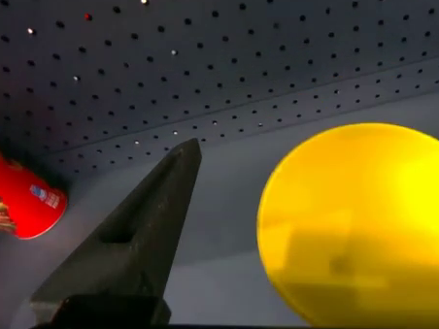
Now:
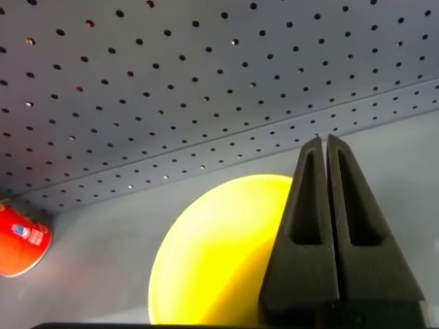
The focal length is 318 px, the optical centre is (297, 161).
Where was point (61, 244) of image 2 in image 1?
[76, 208]
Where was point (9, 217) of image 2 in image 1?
[27, 178]
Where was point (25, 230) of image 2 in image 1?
[42, 192]
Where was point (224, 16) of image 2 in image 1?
out of view
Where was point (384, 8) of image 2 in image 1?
out of view
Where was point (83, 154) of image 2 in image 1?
[102, 117]
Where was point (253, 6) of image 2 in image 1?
out of view
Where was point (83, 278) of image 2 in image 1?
hidden
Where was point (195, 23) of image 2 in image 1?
out of view
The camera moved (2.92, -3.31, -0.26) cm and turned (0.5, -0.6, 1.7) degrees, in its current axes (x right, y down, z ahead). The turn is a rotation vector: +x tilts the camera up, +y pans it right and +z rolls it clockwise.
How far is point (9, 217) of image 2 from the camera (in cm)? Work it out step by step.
Same point in image 1: (27, 178)
Lens distortion: too large to triangulate
Depth by eye ≈ 35.9 cm
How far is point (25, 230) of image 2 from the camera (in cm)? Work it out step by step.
Same point in image 1: (42, 192)
Lens distortion: small
Corrected for the turn = (42, 192) rotated by (-0.5, 0.6, -1.7) degrees = (48, 202)
Disparity in y = 202 - 230 = -28 px
Pixels from centre = 202 - 161 = 41 px
Depth = (focal length × move down - pixels from centre × move ahead) / disparity = (318 × (-3.31) - 41 × (-0.26)) / (-28) = (-1052.58 - (-10.66)) / (-28) = -1041.92 / (-28) = 37.2 cm
